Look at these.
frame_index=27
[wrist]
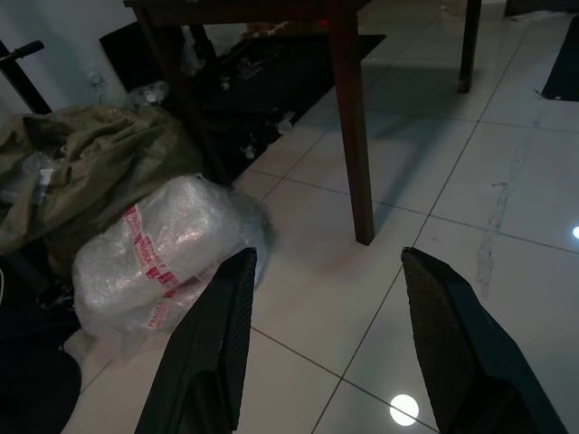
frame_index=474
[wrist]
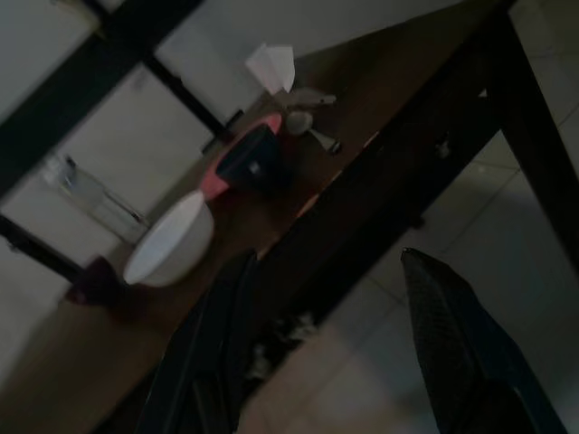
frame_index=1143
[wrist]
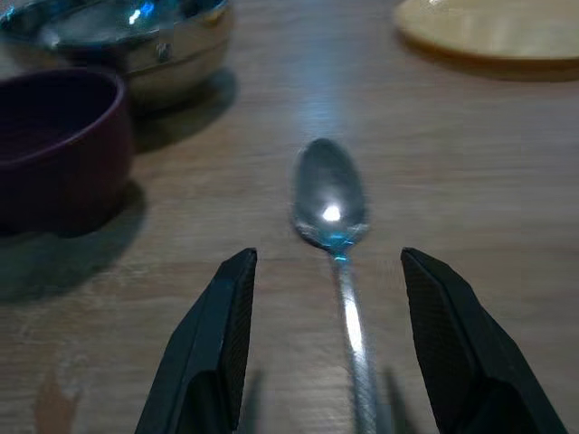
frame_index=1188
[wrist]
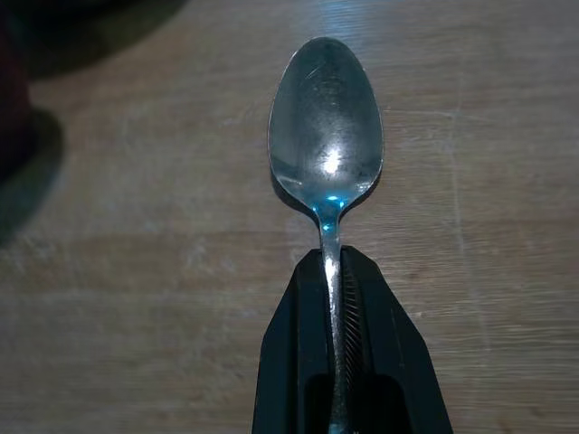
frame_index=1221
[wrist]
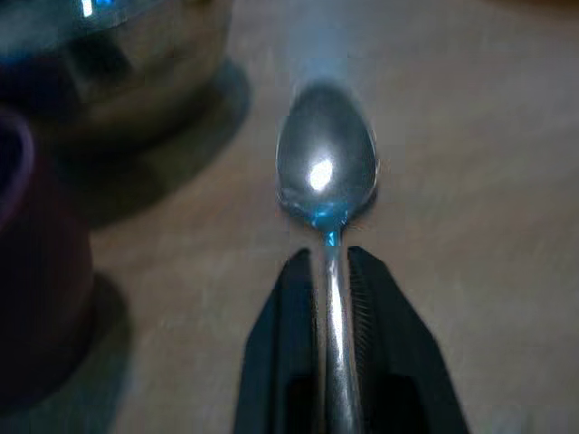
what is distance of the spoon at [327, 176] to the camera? 13.5 centimetres.
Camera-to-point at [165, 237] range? 13.9 centimetres.
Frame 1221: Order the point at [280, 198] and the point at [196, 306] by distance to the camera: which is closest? The point at [196, 306].
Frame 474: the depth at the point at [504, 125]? 41.7 centimetres.
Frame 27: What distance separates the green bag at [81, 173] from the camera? 87.9 centimetres.
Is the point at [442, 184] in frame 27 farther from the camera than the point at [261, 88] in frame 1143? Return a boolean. True
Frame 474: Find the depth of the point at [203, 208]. 46.1 centimetres.
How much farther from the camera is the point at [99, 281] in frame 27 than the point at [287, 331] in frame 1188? 79.4 centimetres.
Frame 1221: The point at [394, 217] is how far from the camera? 12.6 centimetres.
